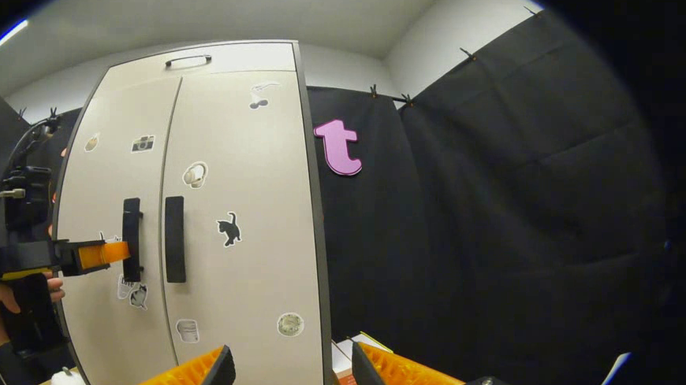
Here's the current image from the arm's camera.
| the spot at [276, 373] distance from lens | 12.0 in. |
| d(the spot at [271, 101], the shoe cabinet seen at [255, 66]) | 5.6 in. |
| camera range to the shoe cabinet seen at [255, 66] | 19.8 in. |
| Distance (the spot at [276, 373], the spot at [341, 101]) | 44.4 in. |
| nearest pick (the spot at [116, 231], the spot at [271, 101]) | The spot at [116, 231]. |
| sensor-to-spot at [341, 101] distance | 42.7 in. |
| measured distance the spot at [352, 74] to the spot at [250, 120] | 59.5 in. |
| deeper of the spot at [250, 120] and the spot at [352, 74] | The spot at [352, 74]. |
